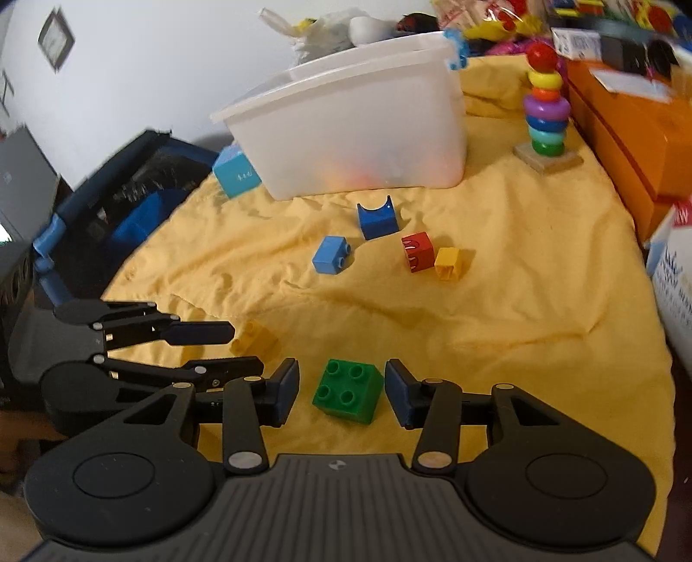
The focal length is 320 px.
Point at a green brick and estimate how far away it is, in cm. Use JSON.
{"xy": [349, 389], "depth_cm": 17.5}
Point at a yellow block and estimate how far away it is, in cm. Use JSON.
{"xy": [448, 264], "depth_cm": 21.5}
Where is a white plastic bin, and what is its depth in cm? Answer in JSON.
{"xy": [373, 116], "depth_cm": 26.0}
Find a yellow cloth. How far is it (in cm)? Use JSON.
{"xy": [551, 311], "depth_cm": 17.2}
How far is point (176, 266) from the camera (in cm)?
36.4
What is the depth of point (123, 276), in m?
0.426
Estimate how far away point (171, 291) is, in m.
0.343
